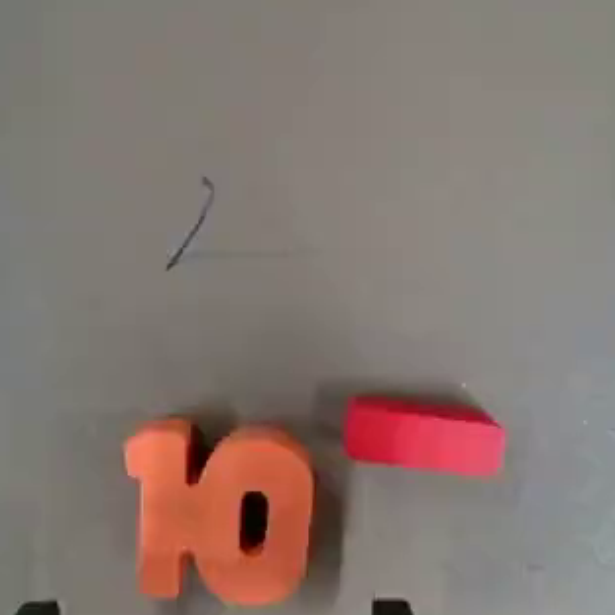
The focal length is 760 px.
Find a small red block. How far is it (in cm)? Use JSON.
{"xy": [425, 441], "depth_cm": 15.4}
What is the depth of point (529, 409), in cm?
16.3
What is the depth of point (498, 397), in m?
0.163
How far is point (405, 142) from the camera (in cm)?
15.6
